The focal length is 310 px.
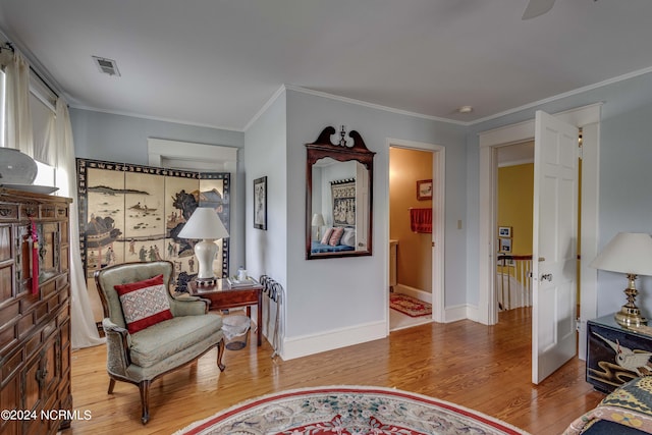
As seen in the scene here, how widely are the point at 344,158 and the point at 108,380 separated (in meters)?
2.80

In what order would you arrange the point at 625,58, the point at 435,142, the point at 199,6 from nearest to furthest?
the point at 199,6 → the point at 625,58 → the point at 435,142

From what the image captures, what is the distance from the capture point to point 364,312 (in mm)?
3234

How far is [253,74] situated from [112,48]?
100 cm

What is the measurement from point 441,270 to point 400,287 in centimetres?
151

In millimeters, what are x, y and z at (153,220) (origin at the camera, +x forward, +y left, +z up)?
(3650, 2054, -36)

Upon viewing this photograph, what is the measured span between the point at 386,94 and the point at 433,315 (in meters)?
2.71

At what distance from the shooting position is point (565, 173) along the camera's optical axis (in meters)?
2.64

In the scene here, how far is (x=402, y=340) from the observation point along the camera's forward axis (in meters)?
3.26

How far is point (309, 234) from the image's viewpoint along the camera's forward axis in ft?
9.62

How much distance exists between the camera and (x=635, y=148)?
2594 millimetres

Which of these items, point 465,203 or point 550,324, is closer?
point 550,324

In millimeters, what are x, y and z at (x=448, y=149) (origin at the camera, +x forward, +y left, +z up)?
(3834, -1533, 853)

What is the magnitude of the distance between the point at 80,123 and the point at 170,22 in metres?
2.35

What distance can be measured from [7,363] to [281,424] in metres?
1.43

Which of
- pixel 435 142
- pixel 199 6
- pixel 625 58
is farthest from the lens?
pixel 435 142

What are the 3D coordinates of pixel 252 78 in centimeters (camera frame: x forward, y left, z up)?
(270, 65, 122)

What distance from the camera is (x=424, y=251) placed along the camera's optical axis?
4.77 m

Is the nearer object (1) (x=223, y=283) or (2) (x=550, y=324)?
(2) (x=550, y=324)

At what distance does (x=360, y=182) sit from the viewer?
323 cm

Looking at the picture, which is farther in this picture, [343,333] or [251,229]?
[251,229]

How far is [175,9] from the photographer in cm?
177

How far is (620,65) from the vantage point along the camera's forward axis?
2.47 meters
